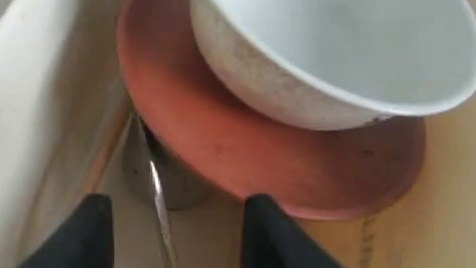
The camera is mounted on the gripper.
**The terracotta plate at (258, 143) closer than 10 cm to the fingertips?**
Yes

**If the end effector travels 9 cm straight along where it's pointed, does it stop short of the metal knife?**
Yes

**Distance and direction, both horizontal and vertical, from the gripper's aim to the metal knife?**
0.7 cm to the left / 9.9 cm down

